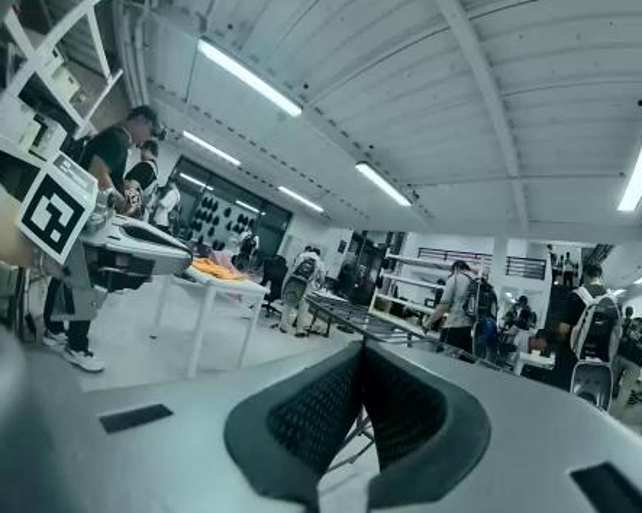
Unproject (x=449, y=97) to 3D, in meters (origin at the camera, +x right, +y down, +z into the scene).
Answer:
(1.102, -1.429, 1.426)

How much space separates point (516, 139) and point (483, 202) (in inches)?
53.41

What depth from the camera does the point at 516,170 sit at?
159.3cm

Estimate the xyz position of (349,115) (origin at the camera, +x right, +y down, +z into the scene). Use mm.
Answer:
(281, -1625, 2199)

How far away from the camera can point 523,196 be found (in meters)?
1.895

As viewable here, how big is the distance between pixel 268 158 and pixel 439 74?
3.309 meters

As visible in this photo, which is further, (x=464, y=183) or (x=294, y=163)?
(x=294, y=163)

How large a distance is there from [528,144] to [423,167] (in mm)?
1334

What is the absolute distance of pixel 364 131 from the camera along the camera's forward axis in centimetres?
236.0

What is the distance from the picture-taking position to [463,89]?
128.1 centimetres

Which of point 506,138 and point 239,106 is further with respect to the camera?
point 239,106

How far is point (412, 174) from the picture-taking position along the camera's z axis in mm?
2796

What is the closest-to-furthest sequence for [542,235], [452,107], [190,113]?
[452,107], [542,235], [190,113]

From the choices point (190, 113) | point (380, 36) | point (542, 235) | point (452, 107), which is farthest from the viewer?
point (190, 113)

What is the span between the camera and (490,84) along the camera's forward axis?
0.995 m

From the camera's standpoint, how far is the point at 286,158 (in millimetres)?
3739

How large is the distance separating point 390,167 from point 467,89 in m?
1.612

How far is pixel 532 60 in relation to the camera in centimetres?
71.4

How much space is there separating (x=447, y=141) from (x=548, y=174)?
128.9 centimetres

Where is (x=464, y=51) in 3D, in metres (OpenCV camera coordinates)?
(0.893, -1.379, 0.880)

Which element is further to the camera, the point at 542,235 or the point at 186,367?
the point at 542,235

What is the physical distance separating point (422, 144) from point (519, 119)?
1.106 metres

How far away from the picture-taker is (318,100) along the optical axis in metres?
2.162
